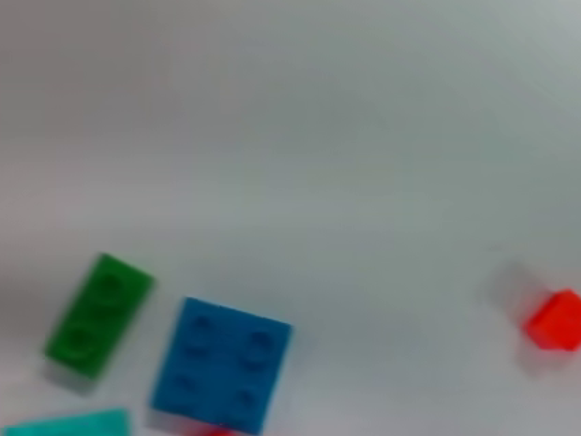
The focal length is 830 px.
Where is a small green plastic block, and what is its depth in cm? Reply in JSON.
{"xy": [89, 331], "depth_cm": 22.3}
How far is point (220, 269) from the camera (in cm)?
23.9
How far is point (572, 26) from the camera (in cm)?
26.3
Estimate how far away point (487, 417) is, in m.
0.239
